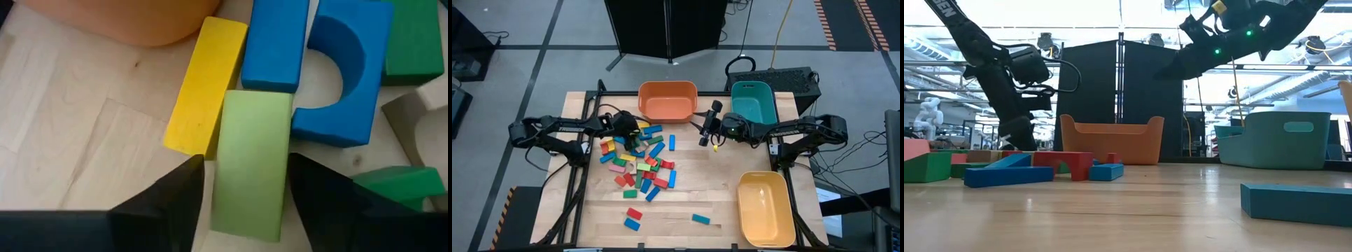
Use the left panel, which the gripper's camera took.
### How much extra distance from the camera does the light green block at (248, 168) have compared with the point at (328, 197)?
0.021 m

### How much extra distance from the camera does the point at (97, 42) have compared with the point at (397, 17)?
0.048 m

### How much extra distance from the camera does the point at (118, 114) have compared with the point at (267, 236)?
0.054 m

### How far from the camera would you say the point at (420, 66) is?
0.100 m

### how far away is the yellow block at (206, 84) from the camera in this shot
0.114 m

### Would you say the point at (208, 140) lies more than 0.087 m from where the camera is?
yes

